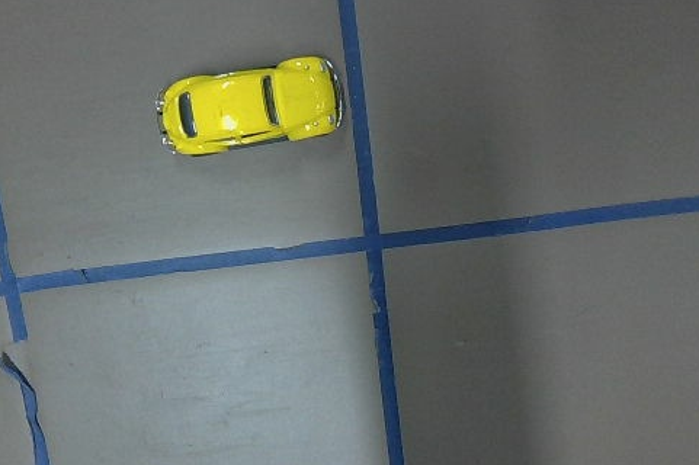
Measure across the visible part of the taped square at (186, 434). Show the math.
True size ≈ 23.0 cm
Opposite edges: (50, 450), (382, 413)
Size in the image = √((382 - 50)² + (450 - 413)²) = 334 px
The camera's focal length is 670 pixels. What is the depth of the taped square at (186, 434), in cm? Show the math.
Distance from the camera = focal length · true size / size in the image = 670 · 23.0 / 334 = 46.1 cm
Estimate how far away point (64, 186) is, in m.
0.437
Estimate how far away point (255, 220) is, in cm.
43.9
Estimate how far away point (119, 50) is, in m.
0.424
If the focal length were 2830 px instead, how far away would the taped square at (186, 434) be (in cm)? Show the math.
Distance from the camera = focal length · true size / size in the image = 2830 · 23.0 / 334 = 194.9 cm
